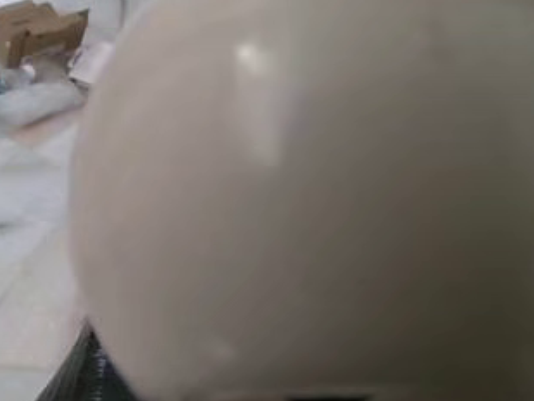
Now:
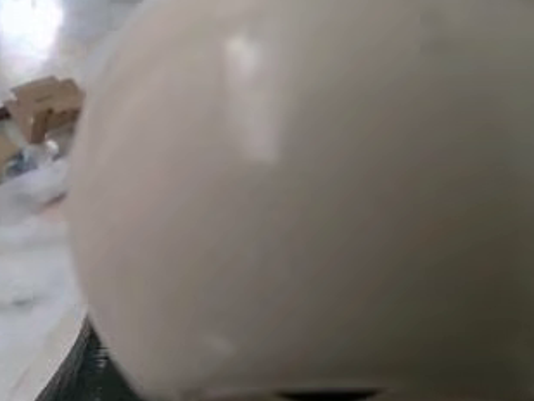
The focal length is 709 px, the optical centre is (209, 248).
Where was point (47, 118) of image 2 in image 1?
[24, 41]
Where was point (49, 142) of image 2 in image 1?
[26, 66]
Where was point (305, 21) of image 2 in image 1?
moved
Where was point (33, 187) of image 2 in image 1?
[9, 108]
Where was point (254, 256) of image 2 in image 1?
moved
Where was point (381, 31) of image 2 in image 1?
moved
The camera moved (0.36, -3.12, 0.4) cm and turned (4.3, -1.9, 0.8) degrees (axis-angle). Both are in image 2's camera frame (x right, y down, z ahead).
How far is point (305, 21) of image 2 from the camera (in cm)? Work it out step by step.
Same point in image 1: it moved, so can't triangulate
Depth by eye ~ 5.5 cm
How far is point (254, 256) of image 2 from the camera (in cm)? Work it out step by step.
Same point in image 1: it moved, so can't triangulate
Depth by eye ~ 5.5 cm
